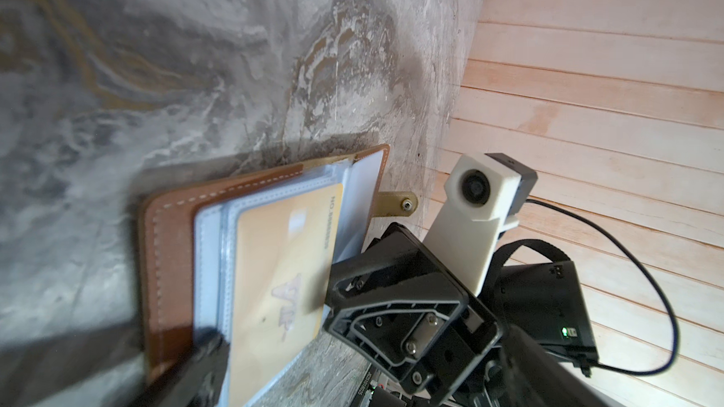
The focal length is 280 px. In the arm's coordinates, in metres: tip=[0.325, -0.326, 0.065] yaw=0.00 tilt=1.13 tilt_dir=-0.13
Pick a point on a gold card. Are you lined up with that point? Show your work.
Gold card: at (287, 230)
Going straight down, the gripper lands at: (264, 299)
Offset right in the picture ≈ 0.017 m
Offset up in the picture ≈ 0.020 m
Picture right, in the arm's axes = (cos(yaw), sin(yaw)) = (cos(0.00), sin(0.00)) = (1.000, 0.000)
Picture up, in the arm's axes = (-sin(yaw), cos(yaw)) = (0.000, 1.000)
Move = offset right × picture right + offset up × picture up = 0.017 × (1.000, 0.000) + 0.020 × (0.000, 1.000) = (0.017, 0.020) m
Target = tip + move = (0.325, -0.326) + (0.017, 0.020) = (0.342, -0.306) m
Length of the move = √(0.017² + 0.020²) = 0.026 m
Lined up (within 0.02 m)? 0.026 ≥ 0.02, so no
